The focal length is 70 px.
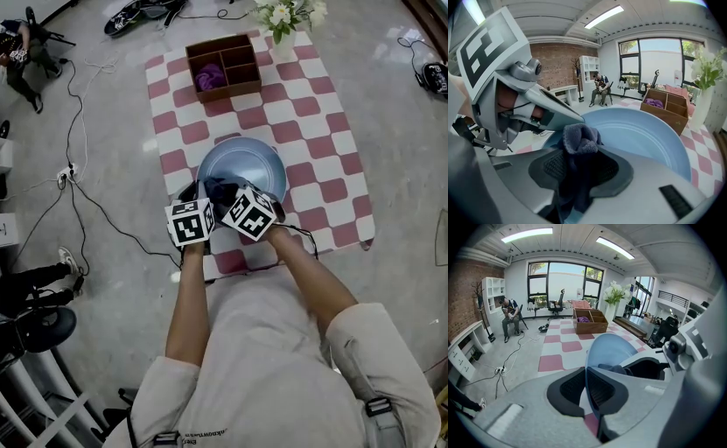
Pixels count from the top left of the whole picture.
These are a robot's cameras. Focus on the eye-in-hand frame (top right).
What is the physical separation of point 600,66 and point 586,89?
160.5 centimetres

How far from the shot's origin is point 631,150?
10.0 centimetres

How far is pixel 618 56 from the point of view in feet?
8.473

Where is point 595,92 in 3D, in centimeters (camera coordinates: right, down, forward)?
(25.9, -64.9, 228.0)

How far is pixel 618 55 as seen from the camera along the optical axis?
2.574 m

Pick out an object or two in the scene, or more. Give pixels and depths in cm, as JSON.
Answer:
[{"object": "cloth", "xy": [579, 146], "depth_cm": 7.9}, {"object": "plate", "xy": [645, 137], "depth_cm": 9.7}]

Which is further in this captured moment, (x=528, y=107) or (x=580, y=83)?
(x=580, y=83)

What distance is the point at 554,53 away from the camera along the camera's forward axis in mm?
2010

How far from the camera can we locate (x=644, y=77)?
224.4cm

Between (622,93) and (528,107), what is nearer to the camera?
(528,107)

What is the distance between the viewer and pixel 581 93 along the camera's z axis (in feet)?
10.655

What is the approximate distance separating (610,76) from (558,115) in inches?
147.06

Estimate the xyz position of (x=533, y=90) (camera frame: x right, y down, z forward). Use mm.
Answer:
(-54, -22, 58)

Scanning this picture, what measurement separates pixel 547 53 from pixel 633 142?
3.213 metres

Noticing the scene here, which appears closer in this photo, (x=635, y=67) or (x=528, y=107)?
(x=528, y=107)

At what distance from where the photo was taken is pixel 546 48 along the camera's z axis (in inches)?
70.48

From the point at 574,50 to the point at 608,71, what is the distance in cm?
186.4

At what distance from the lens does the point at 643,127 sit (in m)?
0.102
